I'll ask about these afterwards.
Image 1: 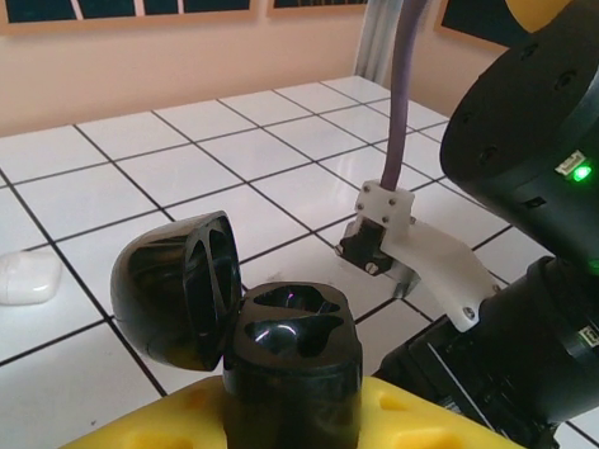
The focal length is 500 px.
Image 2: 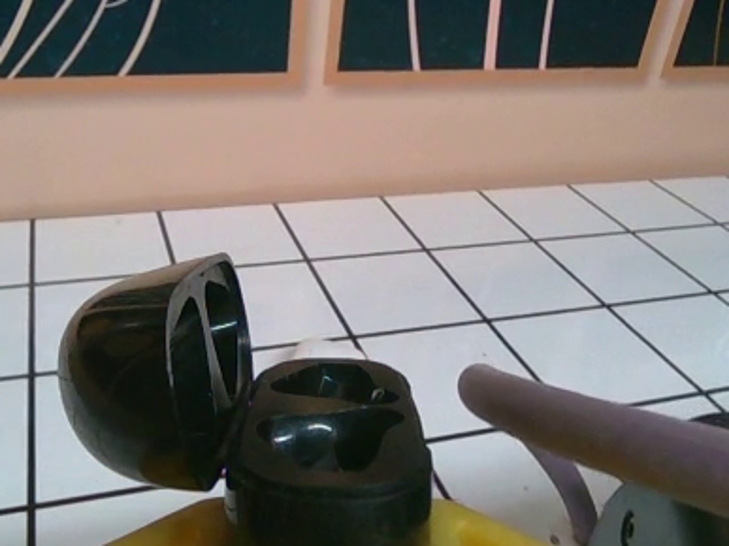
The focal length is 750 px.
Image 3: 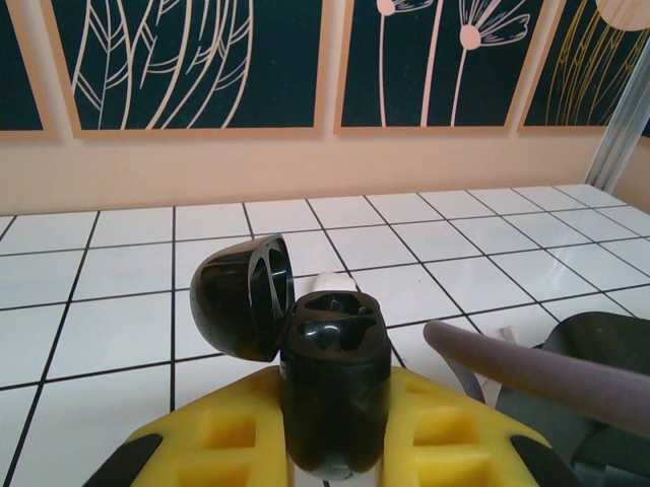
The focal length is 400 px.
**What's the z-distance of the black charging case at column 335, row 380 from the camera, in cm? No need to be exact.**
around 6 cm

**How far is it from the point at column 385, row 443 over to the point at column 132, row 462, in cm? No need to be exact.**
around 4 cm

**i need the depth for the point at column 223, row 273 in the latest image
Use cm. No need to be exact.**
around 7 cm

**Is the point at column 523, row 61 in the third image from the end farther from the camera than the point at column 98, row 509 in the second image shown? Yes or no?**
no

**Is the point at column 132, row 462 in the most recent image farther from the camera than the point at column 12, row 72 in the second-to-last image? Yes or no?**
no

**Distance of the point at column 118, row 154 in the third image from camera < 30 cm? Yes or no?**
no

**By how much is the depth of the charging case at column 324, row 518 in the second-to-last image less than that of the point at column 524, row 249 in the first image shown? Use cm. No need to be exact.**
43 cm

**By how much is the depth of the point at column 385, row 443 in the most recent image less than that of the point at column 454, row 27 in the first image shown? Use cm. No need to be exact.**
72 cm

